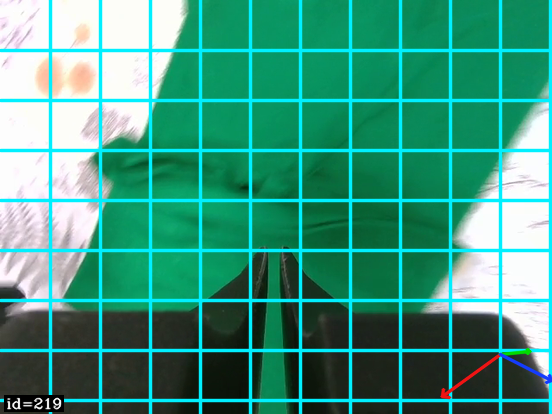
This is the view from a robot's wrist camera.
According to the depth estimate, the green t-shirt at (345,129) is 20.8 centimeters from the camera.
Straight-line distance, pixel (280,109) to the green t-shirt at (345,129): 4.5 centimeters.
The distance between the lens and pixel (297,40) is 21.5 centimeters.
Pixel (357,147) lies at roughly 20.6 centimeters from the camera.
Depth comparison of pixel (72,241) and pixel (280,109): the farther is pixel (72,241).
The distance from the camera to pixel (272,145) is 22.3 centimeters.
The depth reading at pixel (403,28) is 19.3 centimeters.
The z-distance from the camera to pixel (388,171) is 20.1 centimeters.
